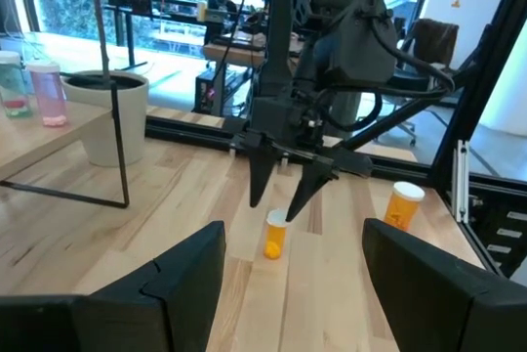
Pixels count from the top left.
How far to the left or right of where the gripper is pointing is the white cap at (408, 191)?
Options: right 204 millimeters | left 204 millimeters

right 204 millimeters

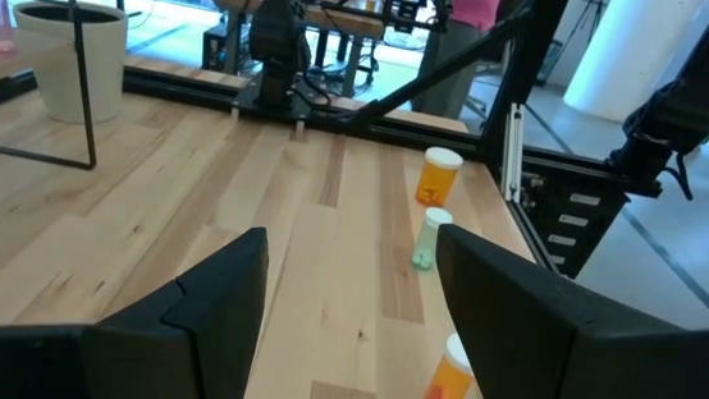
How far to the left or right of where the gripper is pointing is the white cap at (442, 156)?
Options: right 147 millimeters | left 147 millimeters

right 147 millimeters

